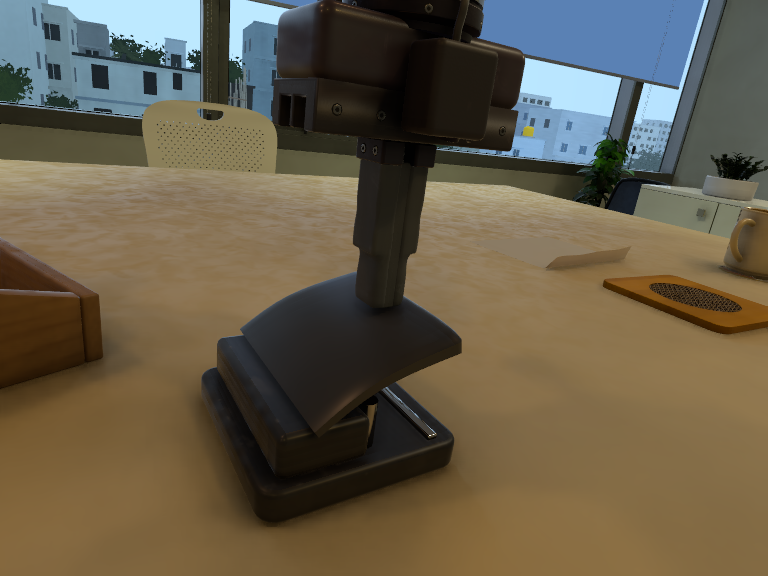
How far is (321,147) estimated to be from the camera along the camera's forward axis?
300.4cm

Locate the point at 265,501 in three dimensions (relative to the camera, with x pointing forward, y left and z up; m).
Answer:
(0.201, 0.048, -0.087)

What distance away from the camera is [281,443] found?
0.201 m

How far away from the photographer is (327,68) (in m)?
0.187

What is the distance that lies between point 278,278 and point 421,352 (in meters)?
0.305

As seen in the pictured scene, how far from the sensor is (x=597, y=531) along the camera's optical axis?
0.735ft

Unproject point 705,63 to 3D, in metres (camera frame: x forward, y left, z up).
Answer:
(4.011, -2.612, 1.824)

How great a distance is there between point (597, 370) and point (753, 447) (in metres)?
0.106

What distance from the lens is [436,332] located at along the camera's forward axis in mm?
238

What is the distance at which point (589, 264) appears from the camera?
0.726 m

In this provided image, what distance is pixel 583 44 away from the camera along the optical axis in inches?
135.05

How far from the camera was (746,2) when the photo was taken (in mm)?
3753

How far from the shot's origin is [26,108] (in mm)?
2381

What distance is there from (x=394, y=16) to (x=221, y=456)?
21.3 centimetres

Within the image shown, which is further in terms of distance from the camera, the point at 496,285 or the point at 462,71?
the point at 496,285

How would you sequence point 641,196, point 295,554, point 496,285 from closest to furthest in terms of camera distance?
1. point 295,554
2. point 496,285
3. point 641,196

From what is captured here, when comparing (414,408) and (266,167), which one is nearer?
(414,408)

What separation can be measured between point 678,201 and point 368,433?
99.06 inches

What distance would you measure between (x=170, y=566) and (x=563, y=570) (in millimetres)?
154

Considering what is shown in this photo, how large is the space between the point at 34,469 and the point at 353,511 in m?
0.143

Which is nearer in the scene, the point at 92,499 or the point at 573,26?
the point at 92,499

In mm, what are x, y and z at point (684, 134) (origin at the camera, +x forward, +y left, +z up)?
(4185, -2548, 1301)

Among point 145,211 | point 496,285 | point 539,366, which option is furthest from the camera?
point 145,211
